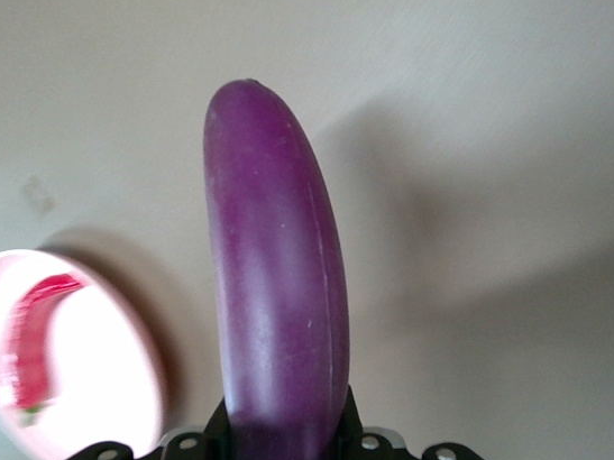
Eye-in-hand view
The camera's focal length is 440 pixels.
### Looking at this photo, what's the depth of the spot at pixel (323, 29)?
Somewhere near 8.8 in.

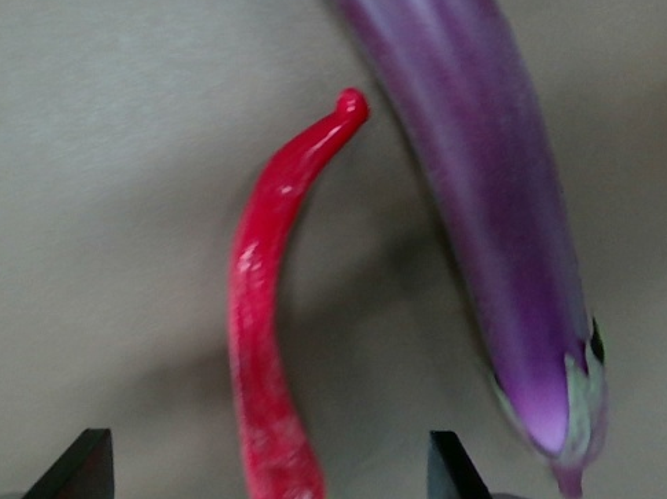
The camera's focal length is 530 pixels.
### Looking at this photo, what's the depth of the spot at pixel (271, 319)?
Somewhere near 7.3 in.

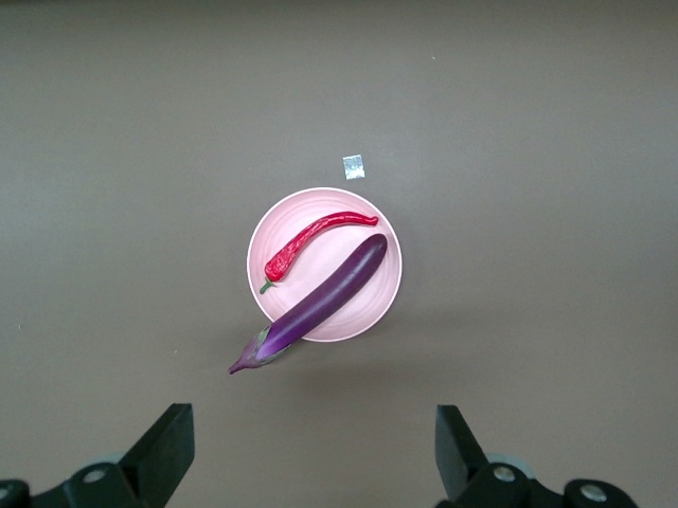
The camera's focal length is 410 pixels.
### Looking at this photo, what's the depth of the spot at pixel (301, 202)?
Somewhere near 20.7 in.

